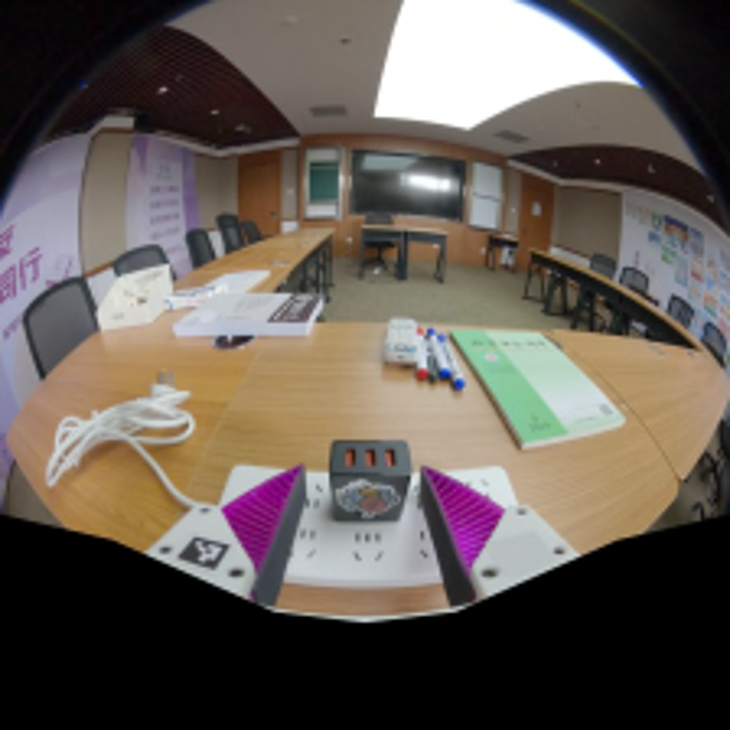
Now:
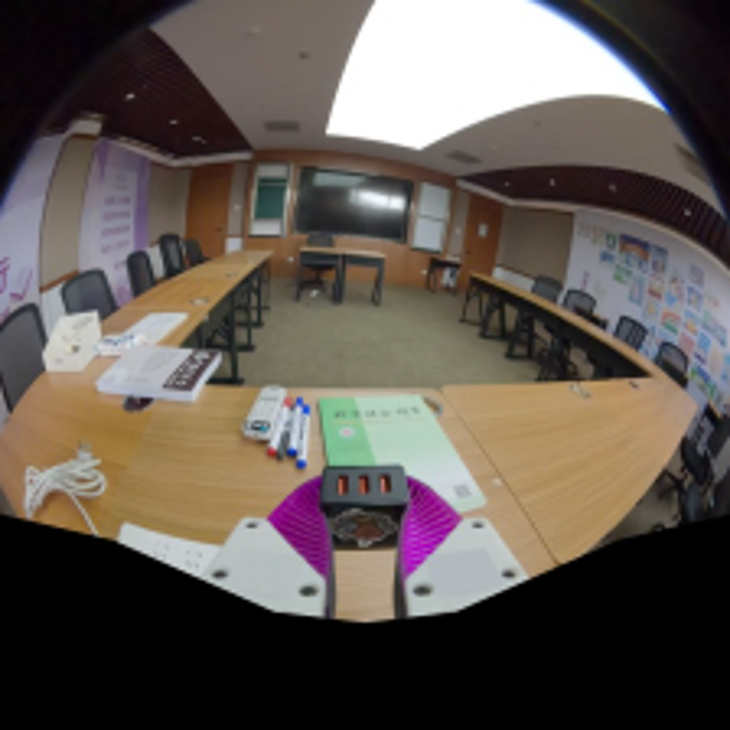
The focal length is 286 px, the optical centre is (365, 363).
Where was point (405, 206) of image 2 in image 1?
[459, 186]
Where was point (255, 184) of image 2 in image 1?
[307, 168]
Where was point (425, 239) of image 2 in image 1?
[481, 218]
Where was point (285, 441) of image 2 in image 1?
[434, 364]
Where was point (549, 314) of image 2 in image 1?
[609, 288]
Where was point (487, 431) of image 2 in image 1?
[602, 367]
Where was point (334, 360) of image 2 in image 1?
hidden
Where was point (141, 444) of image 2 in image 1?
[247, 377]
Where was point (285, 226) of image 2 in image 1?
[340, 208]
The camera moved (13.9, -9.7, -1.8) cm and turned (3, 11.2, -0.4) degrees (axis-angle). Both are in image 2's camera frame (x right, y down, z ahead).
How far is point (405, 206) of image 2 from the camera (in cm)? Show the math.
Same point in image 1: (459, 186)
Lens distortion: too large to triangulate
Depth by eye ≈ 501.5 cm
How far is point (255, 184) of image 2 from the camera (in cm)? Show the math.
Same point in image 1: (307, 168)
Lens distortion: too large to triangulate
Depth by eye ≈ 426.5 cm
